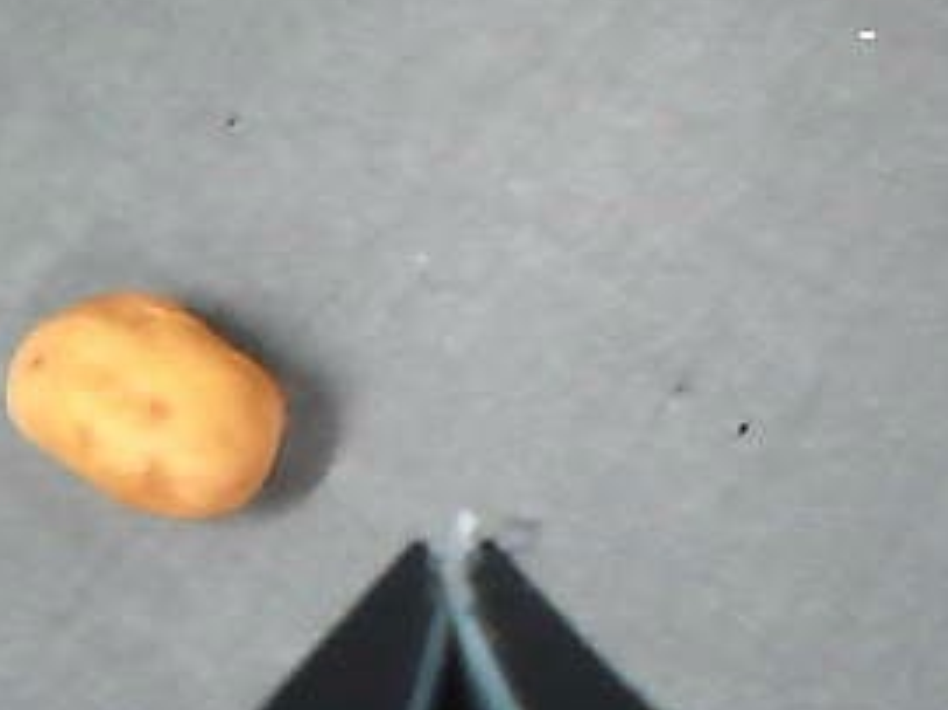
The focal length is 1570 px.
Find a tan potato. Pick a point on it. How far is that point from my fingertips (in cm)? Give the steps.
Where the fingertips would meet: at (457, 579), depth ≈ 13.4 cm
Tan potato: at (124, 382), depth ≈ 47.9 cm
Forward = object depth - fingertip depth = 47.9 - 13.4 = 34.5 cm
Right of the fingertips ≈ -10.2 cm
Down from the fingertips ≈ 0.7 cm
Distance = sqrt(forward^2 + right^2 + down^2) = sqrt(34.5^2 + (-10.2)^2 + 0.7^2) = 36.0 cm
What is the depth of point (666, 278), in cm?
53.7
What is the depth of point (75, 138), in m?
0.58
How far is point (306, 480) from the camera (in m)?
0.52
